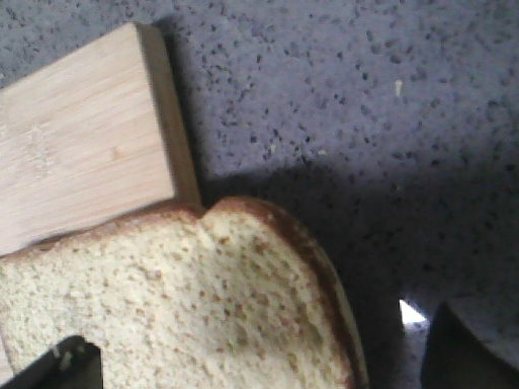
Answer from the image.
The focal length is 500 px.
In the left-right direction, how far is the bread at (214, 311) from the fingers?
0.014 m to the left

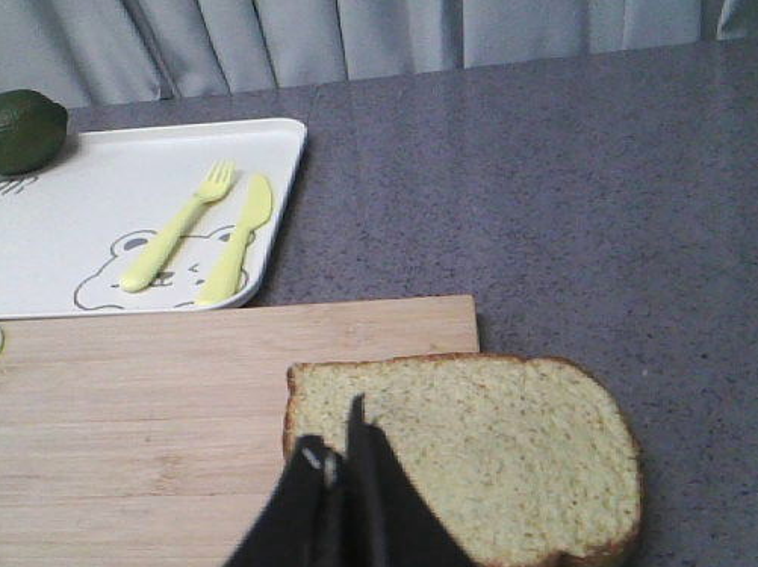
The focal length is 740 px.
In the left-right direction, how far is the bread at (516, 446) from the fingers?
0.071 m to the right

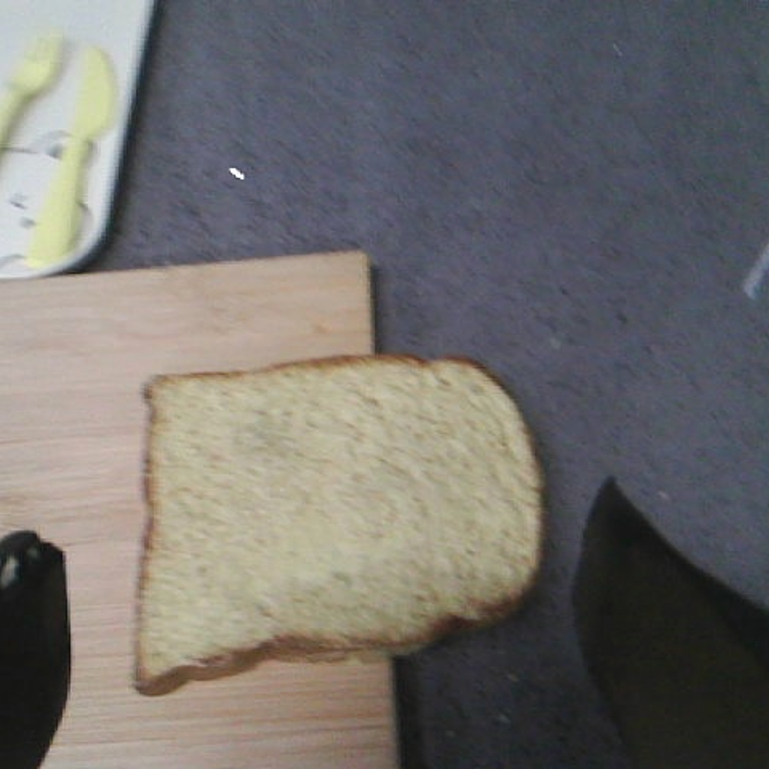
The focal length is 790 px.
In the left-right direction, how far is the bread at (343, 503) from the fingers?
0.011 m to the right

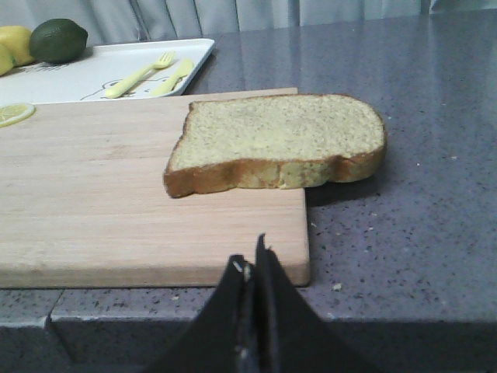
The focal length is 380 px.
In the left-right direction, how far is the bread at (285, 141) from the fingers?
0.022 m to the right

